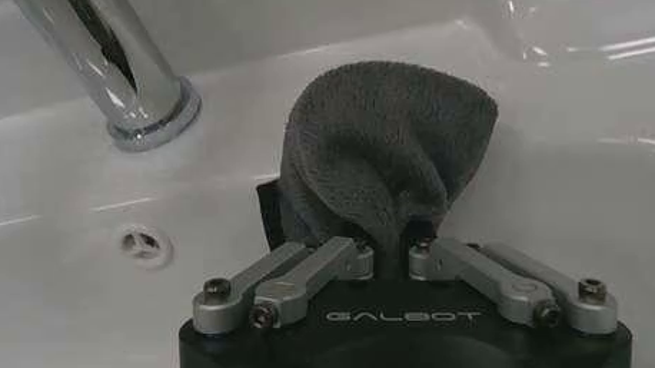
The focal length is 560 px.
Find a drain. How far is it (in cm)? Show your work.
Location: (145, 245)
Edge pixels: (115, 235), (170, 256)
Apparent span = sqrt((170 - 115)^2 + (256 - 235)^2) = 59 px
Actual span: about 2.8 cm
Distance = focal length * actual span / apparent span = 560 * 2.8 / 59 = 26.6 cm
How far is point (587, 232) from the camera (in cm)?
20.5
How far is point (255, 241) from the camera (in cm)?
25.8
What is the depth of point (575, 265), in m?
0.199
